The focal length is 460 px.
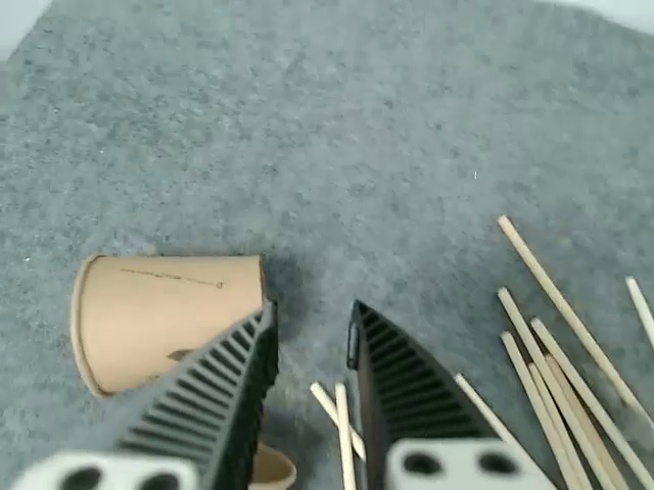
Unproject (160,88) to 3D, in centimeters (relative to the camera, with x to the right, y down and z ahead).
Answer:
(-10.9, -10.6, 32.6)

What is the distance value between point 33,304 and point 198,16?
22.6 centimetres

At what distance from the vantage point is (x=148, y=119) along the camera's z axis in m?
0.32

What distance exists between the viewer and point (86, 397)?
265 millimetres

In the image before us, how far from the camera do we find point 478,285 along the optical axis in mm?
273

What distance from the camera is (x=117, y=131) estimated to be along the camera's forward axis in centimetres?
31.8

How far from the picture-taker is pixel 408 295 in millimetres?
272

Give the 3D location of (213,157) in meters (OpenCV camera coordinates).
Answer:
(-0.069, -0.055, 0.307)

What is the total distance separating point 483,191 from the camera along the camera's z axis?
0.949 feet

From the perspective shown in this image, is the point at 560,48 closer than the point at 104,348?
No

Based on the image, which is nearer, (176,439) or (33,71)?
(176,439)

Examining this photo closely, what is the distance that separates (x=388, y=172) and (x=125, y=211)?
174 millimetres

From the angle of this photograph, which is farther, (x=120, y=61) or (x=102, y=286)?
(x=120, y=61)

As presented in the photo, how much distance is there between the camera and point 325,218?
0.945 feet

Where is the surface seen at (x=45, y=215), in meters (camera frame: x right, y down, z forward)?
(-0.180, -0.016, 0.309)

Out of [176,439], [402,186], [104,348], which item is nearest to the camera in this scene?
[176,439]

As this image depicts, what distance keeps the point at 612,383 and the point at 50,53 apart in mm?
428

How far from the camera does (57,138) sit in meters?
0.32

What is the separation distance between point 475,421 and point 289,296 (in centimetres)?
19.3

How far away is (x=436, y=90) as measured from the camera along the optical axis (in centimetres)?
30.8

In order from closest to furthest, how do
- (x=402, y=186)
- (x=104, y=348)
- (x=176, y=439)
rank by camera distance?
(x=176, y=439), (x=104, y=348), (x=402, y=186)

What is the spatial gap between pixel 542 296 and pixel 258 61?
23.7 cm

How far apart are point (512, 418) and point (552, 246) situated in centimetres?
10.1
